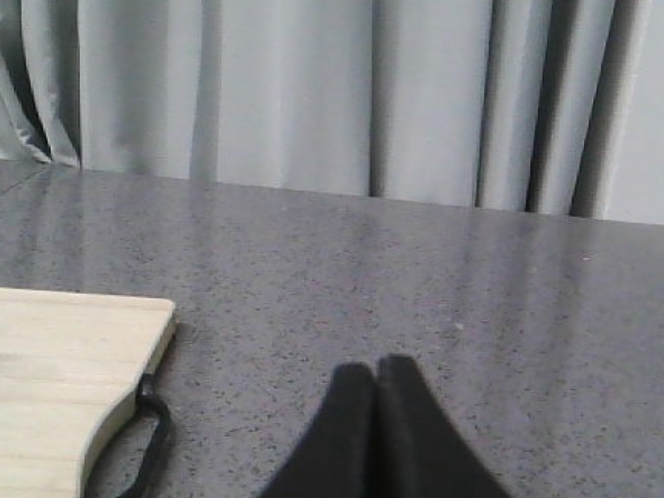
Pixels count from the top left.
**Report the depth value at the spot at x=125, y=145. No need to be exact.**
0.78 m

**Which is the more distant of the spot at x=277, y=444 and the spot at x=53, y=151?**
the spot at x=53, y=151

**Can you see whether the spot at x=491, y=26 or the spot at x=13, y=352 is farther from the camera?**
the spot at x=491, y=26

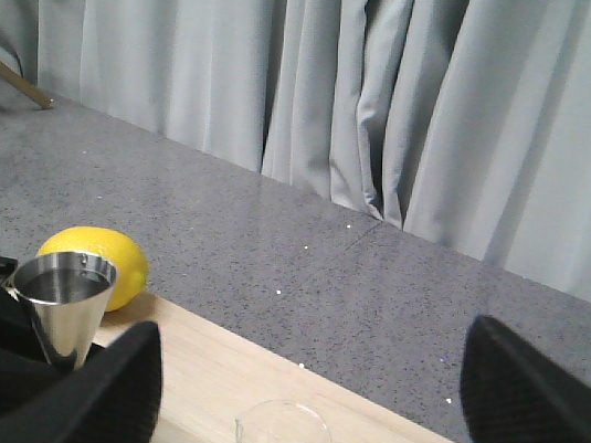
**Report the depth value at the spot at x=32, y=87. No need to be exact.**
0.90 m

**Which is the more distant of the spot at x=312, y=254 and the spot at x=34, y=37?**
the spot at x=34, y=37

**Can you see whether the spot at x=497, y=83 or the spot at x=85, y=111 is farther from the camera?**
the spot at x=85, y=111

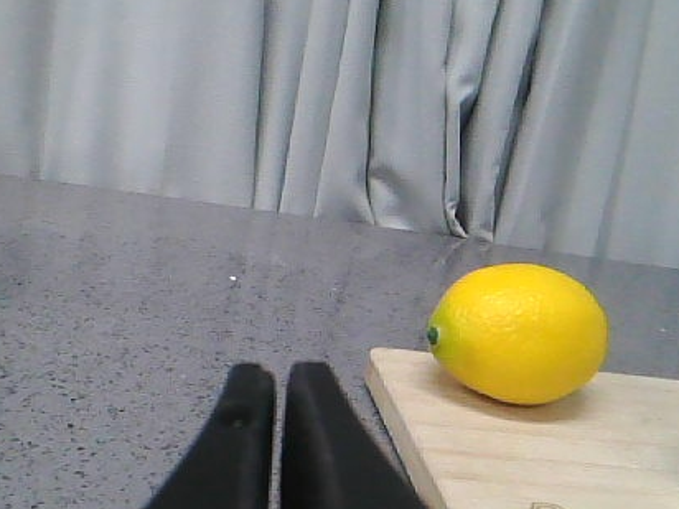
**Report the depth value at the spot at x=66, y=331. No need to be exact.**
0.43 m

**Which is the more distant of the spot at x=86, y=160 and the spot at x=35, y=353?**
the spot at x=86, y=160

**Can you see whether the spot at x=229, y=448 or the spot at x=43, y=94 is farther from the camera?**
the spot at x=43, y=94

